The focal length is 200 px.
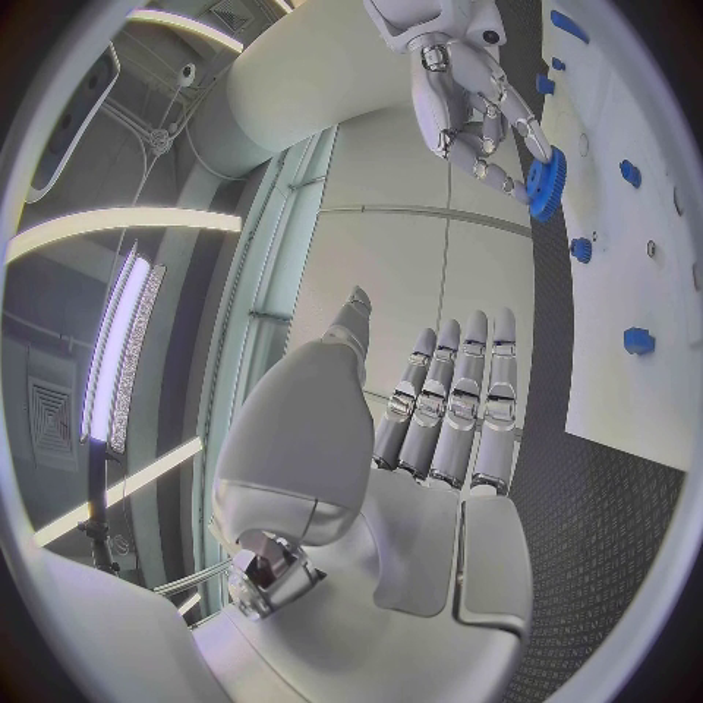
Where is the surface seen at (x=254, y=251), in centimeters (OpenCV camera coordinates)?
(-107.6, -88.6, 186.2)

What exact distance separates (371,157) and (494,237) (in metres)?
0.921

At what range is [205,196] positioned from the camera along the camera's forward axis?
1588mm

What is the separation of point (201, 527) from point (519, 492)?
2.869 metres

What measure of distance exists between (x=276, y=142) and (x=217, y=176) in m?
0.939

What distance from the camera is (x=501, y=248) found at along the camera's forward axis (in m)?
0.803

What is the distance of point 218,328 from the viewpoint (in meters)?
1.677

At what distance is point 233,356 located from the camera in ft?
6.097

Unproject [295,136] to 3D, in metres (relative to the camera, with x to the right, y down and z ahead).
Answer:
(-0.520, -1.525, 1.295)

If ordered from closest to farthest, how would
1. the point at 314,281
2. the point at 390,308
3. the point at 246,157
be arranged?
the point at 390,308 < the point at 314,281 < the point at 246,157

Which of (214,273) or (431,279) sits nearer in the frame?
(431,279)

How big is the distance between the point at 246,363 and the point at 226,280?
0.734 meters

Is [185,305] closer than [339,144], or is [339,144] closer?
[339,144]

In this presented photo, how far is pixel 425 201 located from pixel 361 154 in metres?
0.607

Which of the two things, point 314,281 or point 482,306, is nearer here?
point 482,306

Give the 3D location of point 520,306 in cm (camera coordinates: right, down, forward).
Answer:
(81.3, -18.7, 76.0)

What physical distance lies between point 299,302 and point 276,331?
778 mm

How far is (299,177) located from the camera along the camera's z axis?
6.603ft

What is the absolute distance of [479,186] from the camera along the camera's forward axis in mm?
845

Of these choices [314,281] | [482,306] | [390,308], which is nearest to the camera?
[482,306]

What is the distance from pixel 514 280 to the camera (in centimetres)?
77.5

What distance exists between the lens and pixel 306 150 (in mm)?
2032

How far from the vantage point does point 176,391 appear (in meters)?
1.597
